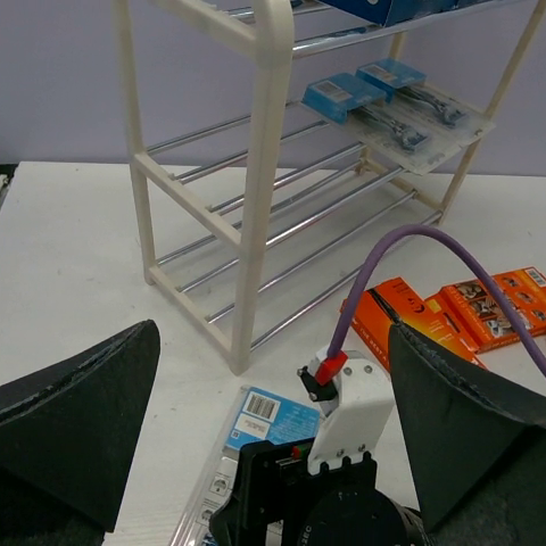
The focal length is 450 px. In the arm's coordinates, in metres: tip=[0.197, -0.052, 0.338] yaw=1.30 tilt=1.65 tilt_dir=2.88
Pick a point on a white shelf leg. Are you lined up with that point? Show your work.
White shelf leg: pixel (134, 133)
Where the gripper would land, going straight down: (241, 502)
Offset right in the image: about -0.133 m
Offset up in the image: about 0.295 m
Image right, in the arm's axes = (cos(yaw), sin(yaw)) = (cos(1.30), sin(1.30)) = (0.267, 0.964)
Image up, in the arm's axes = (-sin(yaw), cos(yaw)) = (-0.964, 0.267)
Move = offset right * image right + offset up * image up = -0.133 * (0.267, 0.964) + 0.295 * (-0.964, 0.267) = (-0.320, -0.049) m
Goal = tip + move = (0.197, -0.052) + (-0.320, -0.049) = (-0.123, -0.101) m
Length of the move = sqrt((-0.320)^2 + (-0.049)^2) = 0.324 m
Lined up (within 0.02 m)? 0.324 >= 0.02, so no
